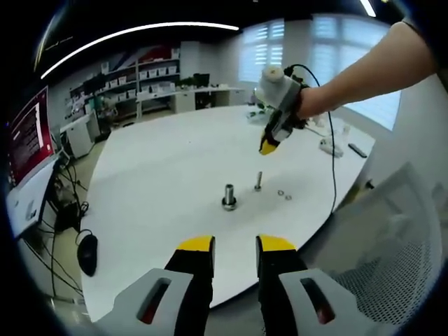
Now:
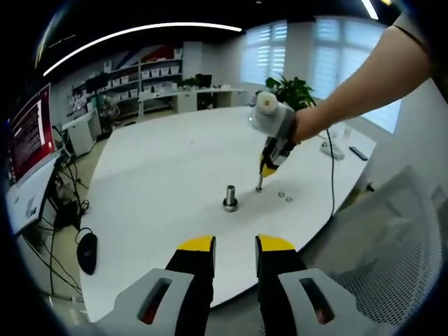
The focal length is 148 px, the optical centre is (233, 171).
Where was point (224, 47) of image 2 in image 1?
[221, 46]
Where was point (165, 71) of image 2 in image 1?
[163, 71]
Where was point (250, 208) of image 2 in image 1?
[249, 207]
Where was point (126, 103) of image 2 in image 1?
[124, 104]
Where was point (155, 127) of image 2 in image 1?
[153, 127]
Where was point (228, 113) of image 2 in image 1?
[226, 111]
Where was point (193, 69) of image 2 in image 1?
[191, 69]
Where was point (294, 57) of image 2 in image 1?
[291, 55]
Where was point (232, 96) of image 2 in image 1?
[230, 95]
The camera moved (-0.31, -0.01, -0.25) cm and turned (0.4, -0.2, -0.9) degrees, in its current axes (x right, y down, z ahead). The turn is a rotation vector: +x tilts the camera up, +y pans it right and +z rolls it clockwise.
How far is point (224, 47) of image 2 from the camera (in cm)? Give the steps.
Same point in image 1: (221, 46)
Lens distortion: too large to triangulate
Depth ≈ 386.0 cm
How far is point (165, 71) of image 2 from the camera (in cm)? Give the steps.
Same point in image 1: (163, 71)
Lens distortion: too large to triangulate
Depth ≈ 380.3 cm
